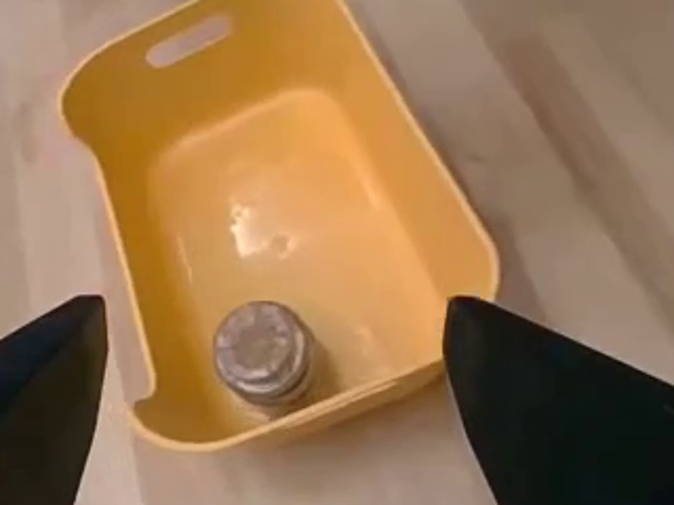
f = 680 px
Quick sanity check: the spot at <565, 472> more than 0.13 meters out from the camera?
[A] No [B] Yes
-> [A] No
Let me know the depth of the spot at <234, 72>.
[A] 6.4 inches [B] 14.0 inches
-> [B] 14.0 inches
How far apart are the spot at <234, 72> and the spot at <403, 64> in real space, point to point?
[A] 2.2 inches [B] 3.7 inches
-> [B] 3.7 inches
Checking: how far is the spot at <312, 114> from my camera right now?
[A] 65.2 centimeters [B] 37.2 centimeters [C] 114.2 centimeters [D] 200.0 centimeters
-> [B] 37.2 centimeters
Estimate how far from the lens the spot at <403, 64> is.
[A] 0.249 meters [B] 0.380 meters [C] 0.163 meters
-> [B] 0.380 meters
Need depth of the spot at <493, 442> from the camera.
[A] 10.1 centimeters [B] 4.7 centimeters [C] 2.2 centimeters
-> [A] 10.1 centimeters
